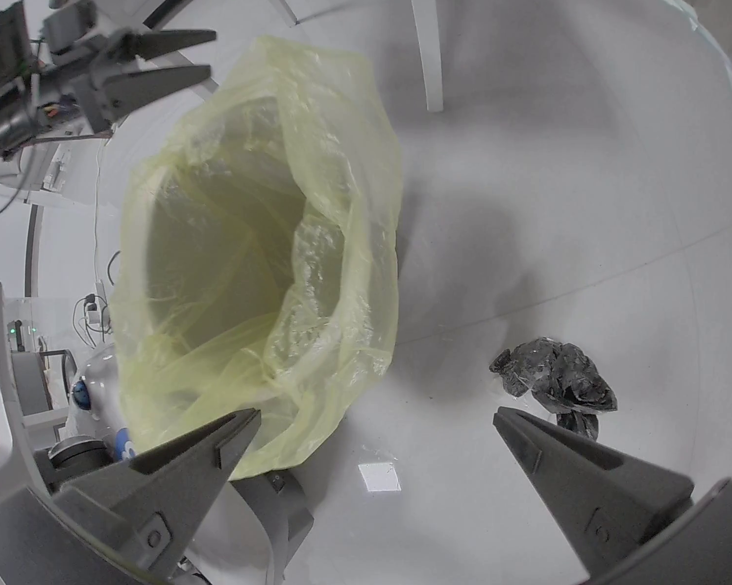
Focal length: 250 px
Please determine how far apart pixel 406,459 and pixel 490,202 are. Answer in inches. Around 16.3 in.
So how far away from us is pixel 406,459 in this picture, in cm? It's 36.3 cm away.
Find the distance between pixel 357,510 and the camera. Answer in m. I'd estimate 0.389 m.
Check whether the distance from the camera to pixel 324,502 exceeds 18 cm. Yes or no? yes
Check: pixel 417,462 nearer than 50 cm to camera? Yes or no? yes
